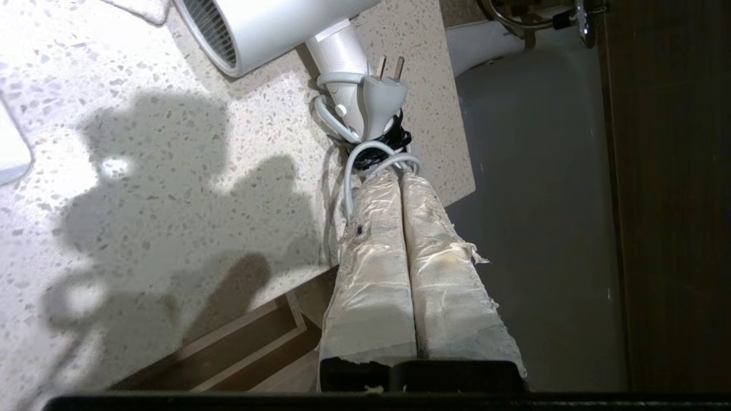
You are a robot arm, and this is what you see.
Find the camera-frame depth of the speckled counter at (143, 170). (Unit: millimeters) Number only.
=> 224
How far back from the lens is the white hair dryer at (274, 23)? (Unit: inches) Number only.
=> 8.4
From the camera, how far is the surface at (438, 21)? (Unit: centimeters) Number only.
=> 34.4
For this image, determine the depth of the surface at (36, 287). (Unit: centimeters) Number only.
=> 20.0
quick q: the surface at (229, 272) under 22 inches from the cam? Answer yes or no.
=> Yes
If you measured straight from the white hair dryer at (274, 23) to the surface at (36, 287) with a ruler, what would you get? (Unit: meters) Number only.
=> 0.199
